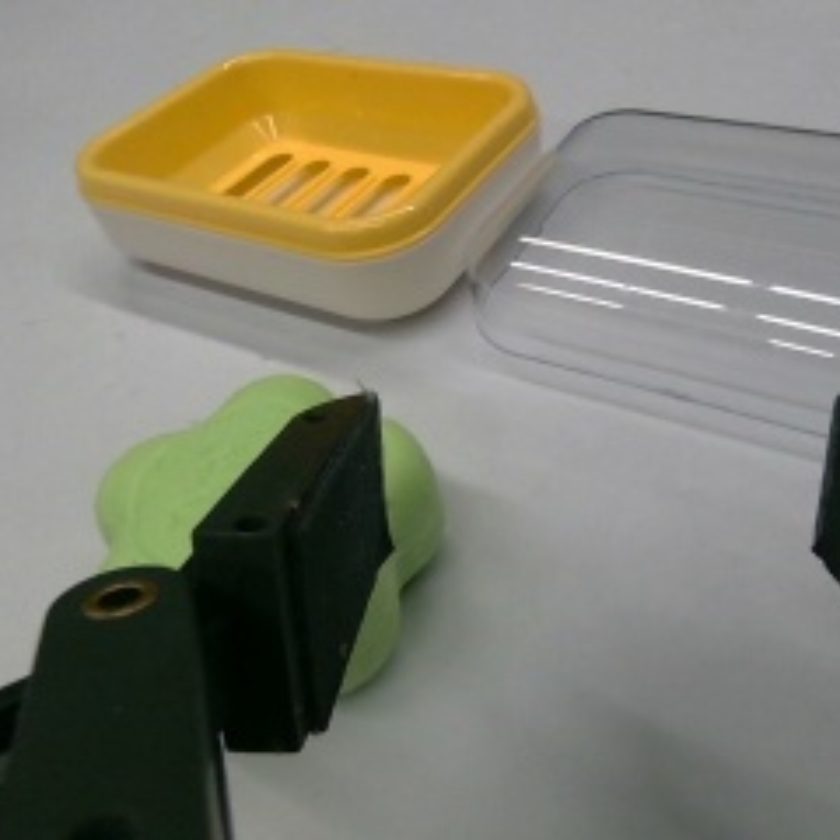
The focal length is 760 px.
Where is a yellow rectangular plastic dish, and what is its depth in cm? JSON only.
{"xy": [313, 180], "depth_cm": 27.0}
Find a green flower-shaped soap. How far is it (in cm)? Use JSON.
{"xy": [166, 481], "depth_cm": 13.8}
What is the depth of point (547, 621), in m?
0.150
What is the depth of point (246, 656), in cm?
6.9
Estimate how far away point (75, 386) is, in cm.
21.5
